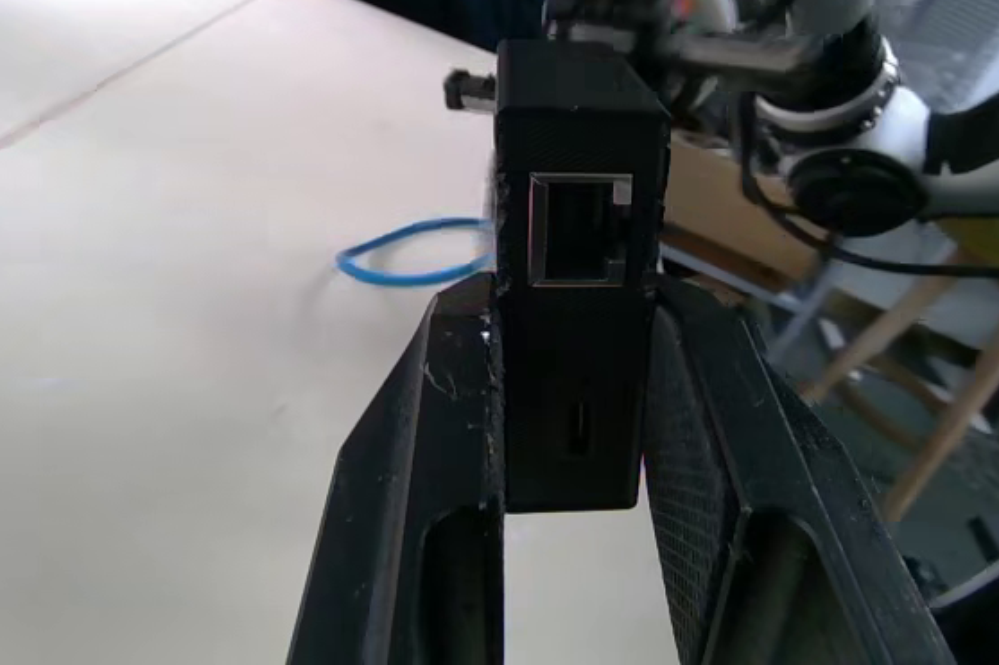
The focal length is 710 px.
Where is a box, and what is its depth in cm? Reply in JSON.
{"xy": [574, 343], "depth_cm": 9.1}
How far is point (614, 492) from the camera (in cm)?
9.8
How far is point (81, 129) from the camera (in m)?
0.378
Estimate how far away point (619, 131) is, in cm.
8.7
